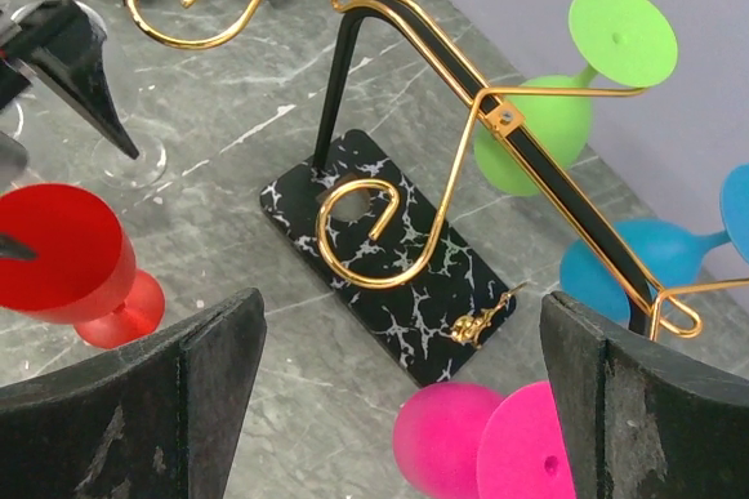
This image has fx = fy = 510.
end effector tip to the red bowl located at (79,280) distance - 0.27 metres
